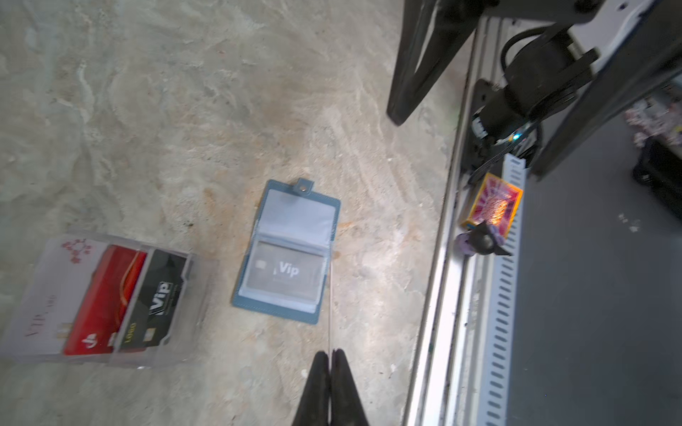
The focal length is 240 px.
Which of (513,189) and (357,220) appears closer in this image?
(357,220)

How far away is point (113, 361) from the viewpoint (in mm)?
206

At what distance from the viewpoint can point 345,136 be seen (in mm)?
374

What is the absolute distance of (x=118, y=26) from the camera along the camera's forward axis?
0.35 m

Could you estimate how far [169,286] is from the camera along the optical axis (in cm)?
25.1

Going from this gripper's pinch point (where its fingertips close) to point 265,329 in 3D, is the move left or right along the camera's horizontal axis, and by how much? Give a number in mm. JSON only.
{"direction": "left", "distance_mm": 74}

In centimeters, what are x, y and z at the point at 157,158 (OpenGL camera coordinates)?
(-22.3, 8.4, -31.0)

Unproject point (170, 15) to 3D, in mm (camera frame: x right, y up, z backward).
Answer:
(-245, 309, -371)

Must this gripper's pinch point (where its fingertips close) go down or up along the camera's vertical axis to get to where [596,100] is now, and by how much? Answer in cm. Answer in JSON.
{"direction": "up", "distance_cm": 8.9}

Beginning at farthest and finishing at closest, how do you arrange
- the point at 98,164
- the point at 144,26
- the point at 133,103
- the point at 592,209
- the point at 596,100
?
the point at 592,209 → the point at 144,26 → the point at 133,103 → the point at 98,164 → the point at 596,100

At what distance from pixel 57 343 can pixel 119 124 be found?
0.25 meters

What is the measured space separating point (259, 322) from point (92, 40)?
1.432ft

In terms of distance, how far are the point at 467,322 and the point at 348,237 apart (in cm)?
19.8

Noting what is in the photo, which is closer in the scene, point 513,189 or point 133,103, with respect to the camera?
point 133,103

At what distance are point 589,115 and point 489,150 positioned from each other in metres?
0.39

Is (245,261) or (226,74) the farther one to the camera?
(226,74)

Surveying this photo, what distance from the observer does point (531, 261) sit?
37.4 centimetres

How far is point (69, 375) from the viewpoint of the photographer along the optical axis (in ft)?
0.78

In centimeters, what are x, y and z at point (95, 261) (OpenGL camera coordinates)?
(-21.8, -2.9, -22.2)

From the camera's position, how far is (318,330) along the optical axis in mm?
293

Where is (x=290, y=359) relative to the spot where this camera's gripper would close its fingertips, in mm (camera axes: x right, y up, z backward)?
(-43, -94, -186)

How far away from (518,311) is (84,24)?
73.6cm

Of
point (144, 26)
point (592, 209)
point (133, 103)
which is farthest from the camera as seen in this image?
point (592, 209)

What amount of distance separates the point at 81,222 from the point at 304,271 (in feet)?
0.86

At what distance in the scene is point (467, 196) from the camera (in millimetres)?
387

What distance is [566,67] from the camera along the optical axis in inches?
11.17

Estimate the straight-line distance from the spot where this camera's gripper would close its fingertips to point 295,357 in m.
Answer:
0.21
